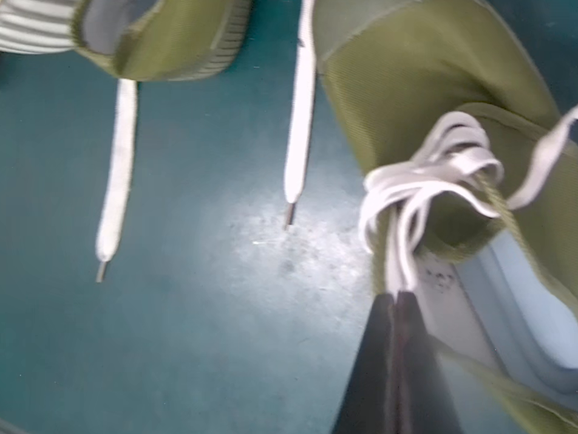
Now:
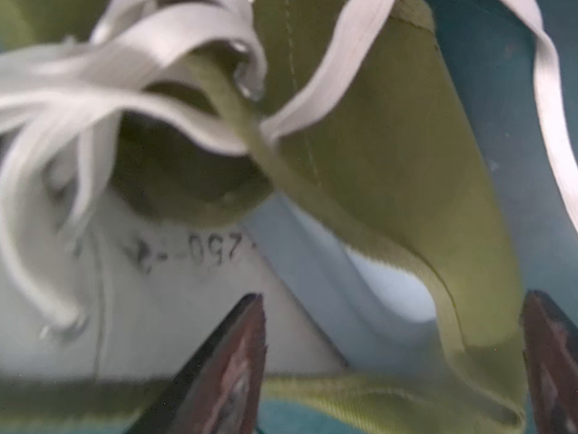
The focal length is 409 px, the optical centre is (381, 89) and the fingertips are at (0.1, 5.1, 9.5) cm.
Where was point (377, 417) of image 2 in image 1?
[540, 425]
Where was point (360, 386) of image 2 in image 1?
[527, 396]
